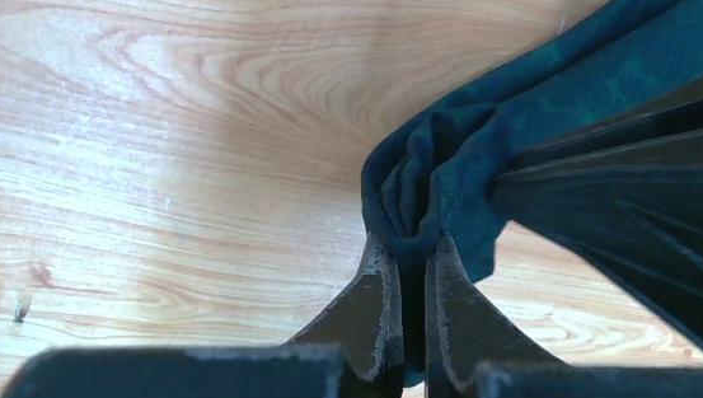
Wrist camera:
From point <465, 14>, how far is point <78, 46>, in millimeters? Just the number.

135

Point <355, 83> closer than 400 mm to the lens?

yes

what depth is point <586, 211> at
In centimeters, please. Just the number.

13.8

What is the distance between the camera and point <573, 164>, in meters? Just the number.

0.137

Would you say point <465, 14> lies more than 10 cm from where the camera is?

yes

